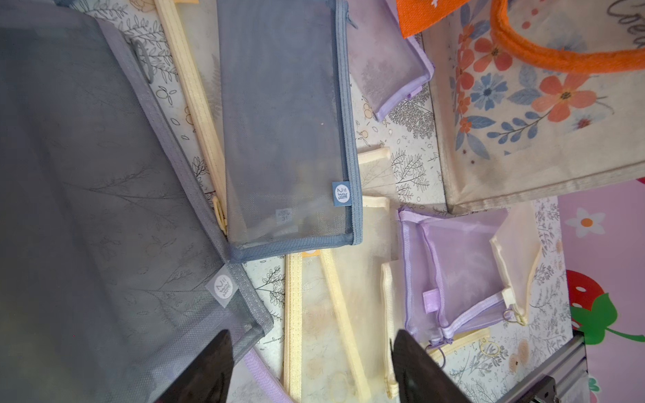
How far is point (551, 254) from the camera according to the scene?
48.0 cm

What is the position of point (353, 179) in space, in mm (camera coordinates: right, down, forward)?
(29, -19, 218)

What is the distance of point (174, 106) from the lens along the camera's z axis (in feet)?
0.566

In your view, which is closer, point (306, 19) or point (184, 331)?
point (184, 331)

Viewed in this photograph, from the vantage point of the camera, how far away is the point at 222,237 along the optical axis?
0.581ft

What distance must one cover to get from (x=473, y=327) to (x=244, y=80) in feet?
1.266

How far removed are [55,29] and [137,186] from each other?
10.3 centimetres

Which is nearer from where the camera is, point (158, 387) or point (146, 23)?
point (158, 387)

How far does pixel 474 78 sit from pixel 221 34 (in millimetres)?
268

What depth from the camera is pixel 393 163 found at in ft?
0.920

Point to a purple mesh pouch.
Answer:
(455,279)

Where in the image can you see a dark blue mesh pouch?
[287, 137]

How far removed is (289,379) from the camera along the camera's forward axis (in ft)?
0.621

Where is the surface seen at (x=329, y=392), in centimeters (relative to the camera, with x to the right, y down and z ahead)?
(0.6, 16.4, 20.7)

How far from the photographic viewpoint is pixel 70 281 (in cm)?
13.3

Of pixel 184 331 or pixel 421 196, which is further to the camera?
pixel 421 196

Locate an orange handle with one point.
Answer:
[564,58]

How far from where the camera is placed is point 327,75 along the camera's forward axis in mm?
241

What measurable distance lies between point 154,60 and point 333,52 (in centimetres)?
16.5

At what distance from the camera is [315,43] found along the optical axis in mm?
238
